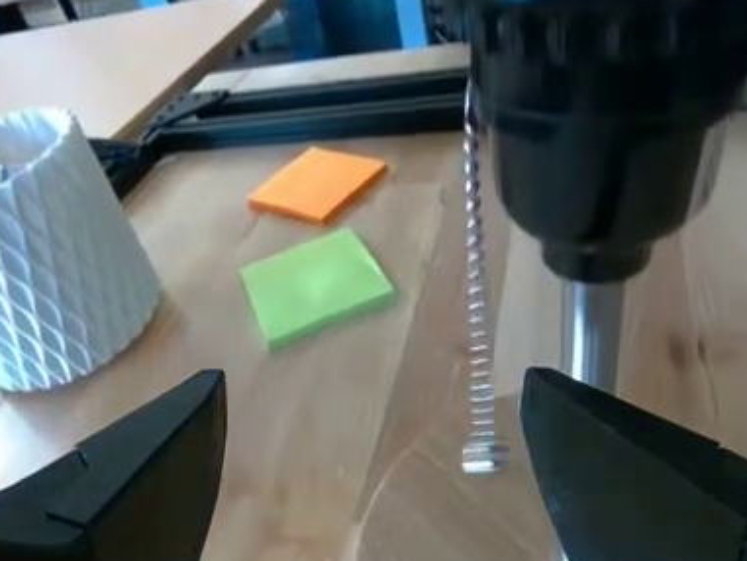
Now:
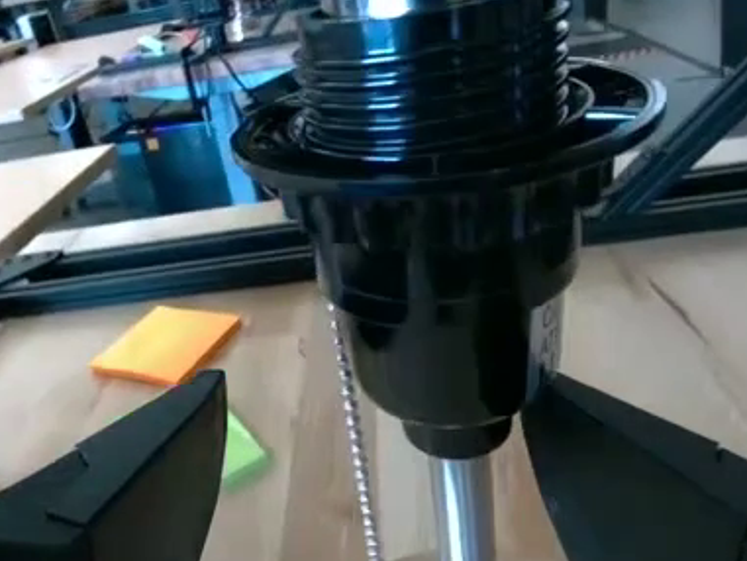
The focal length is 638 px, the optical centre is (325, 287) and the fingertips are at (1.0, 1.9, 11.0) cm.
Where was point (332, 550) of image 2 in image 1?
[443, 382]
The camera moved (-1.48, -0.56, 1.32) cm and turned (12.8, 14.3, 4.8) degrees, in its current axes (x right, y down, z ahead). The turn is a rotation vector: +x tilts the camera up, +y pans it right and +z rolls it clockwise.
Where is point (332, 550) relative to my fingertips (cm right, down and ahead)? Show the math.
Match in image 1: (443, 382)
Lens distortion: small
With the camera's turn undone = (443, 382) rotated by (-12.8, -14.3, -4.8) degrees = (298, 529)
Parallax in x = 298 − 332 = -34 px
Pixels from centre = 298 − 325 = -27 px
Depth = (focal length × move right − pixels from centre × move ahead) / parallax = (638 × (-1.48) − (-27) × 1.32) / (-34) = (-944.24 − (-35.64)) / (-34) = -908.6 / (-34) = 26.7 cm
Right of the camera = (x − centre x) × depth / focal length = (332 − 325) × 26.7 / 638 = 0.3 cm
Down from the camera = (y − centre y) × depth / focal length = (550 − 287) × 26.7 / 638 = 11.0 cm
Offset = (right, down, depth) − fingertips = (0.3, 11.0, 26.7) − (1.0, 1.9, 11.0) = (-0.7, 9.1, 15.7) cm
Between the fingers? no
